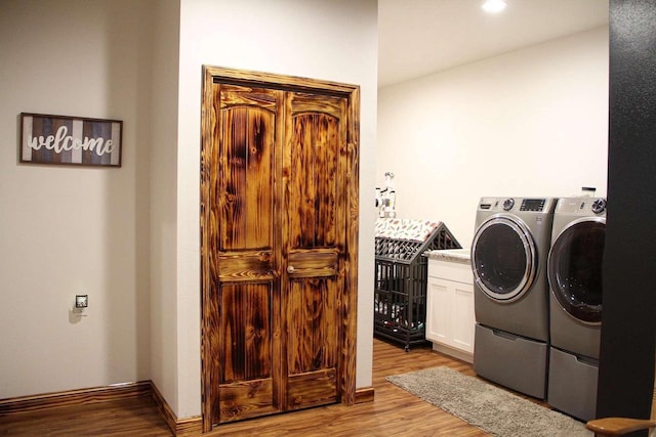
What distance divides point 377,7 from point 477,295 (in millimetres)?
2233

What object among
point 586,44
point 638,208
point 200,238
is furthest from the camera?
point 586,44

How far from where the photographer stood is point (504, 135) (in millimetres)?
4969

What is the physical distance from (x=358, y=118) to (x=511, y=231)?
139cm

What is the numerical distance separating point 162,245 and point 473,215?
10.7 feet

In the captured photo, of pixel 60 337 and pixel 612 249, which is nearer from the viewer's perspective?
pixel 612 249

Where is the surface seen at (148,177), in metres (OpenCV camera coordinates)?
(-1.23, -0.28, 3.51)

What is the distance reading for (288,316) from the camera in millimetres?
3227

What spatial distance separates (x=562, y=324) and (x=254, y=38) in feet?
8.67

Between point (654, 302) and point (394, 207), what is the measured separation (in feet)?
12.7

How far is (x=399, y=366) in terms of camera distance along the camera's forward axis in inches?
166

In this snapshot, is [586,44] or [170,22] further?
[586,44]

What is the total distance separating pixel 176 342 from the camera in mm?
2908

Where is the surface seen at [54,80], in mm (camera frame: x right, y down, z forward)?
(-1726, -874, 3246)

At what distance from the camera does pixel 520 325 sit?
3.62m

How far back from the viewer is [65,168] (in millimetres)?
3279

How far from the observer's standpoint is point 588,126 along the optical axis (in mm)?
4211

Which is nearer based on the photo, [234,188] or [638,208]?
[638,208]

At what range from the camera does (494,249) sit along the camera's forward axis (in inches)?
151

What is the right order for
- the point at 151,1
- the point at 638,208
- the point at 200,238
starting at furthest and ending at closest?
the point at 151,1 > the point at 200,238 > the point at 638,208

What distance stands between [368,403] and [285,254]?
1.17 meters

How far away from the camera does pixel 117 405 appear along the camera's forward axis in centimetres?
333

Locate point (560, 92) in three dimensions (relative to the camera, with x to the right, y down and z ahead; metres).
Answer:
(2.01, -1.09, 4.44)
